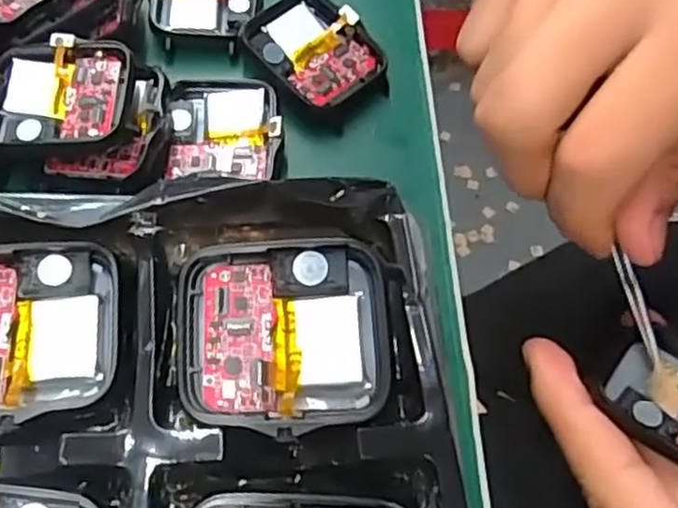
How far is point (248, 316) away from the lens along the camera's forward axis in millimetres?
144

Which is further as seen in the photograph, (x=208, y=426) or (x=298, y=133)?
(x=298, y=133)

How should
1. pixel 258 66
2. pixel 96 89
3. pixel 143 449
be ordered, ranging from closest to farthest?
1. pixel 143 449
2. pixel 96 89
3. pixel 258 66

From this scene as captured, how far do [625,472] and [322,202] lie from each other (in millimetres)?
107

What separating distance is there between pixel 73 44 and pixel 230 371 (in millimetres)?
114

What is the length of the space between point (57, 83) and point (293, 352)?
111 mm

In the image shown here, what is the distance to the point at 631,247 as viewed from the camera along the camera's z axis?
0.686 ft

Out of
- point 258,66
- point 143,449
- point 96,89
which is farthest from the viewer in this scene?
point 258,66

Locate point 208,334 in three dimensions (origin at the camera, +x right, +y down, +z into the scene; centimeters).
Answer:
(-2.7, 1.7, 14.4)

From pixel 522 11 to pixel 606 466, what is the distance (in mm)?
123

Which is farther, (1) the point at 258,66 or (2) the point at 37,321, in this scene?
(1) the point at 258,66

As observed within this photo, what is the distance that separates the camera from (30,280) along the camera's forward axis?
0.144 metres

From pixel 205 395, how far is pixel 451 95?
41.04 inches

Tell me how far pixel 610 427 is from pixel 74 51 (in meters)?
0.182

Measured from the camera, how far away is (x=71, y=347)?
0.142m

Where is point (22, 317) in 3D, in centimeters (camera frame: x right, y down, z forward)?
(-6.8, 1.4, 14.2)

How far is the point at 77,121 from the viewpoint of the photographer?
0.186 m

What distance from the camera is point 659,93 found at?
0.176 m

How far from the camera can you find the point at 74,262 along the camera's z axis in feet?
0.484

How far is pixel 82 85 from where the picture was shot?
0.191 meters

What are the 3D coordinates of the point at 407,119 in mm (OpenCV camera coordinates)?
(21, -44, 229)

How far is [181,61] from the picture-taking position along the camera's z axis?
0.230 metres
